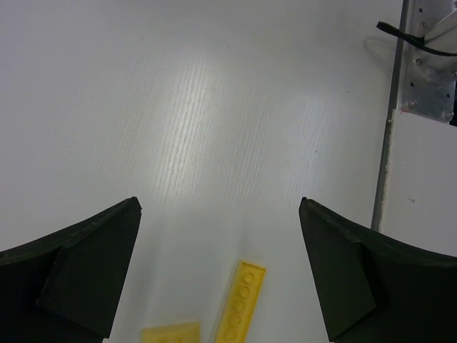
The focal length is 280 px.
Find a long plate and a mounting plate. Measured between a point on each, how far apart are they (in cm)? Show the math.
Long plate: at (240, 304), depth ~ 31.4 cm
Mounting plate: at (428, 64), depth ~ 39.0 cm
Gap in the image plane ~ 40.1 cm
Depth gap = 39.0 - 31.4 = 7.6 cm
Total distance = sqrt(gap in the image plane**2 + depth gap**2) = sqrt(40.1**2 + 7.6**2) = 40.8 cm
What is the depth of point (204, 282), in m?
0.318
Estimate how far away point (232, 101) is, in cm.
35.1
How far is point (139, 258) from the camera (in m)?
0.309
